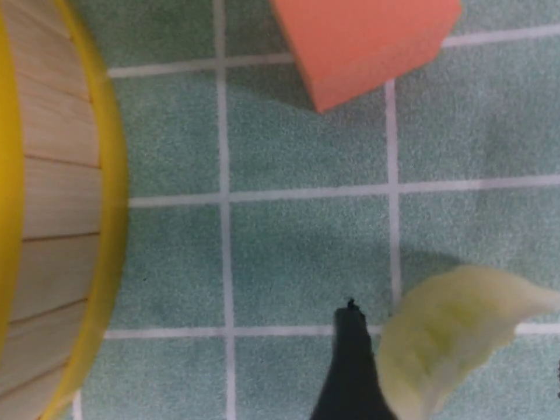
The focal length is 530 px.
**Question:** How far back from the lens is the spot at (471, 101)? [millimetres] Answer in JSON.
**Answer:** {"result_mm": 151}

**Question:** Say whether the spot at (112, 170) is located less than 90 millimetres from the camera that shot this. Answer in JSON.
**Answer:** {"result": false}

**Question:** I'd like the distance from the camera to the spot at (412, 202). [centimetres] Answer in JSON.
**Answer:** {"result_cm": 15.2}

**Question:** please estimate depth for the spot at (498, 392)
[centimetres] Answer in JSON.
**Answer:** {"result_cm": 14.8}

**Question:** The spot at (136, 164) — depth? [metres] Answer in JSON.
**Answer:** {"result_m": 0.162}

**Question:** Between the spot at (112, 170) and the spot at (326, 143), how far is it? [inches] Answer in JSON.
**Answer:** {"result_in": 2.5}

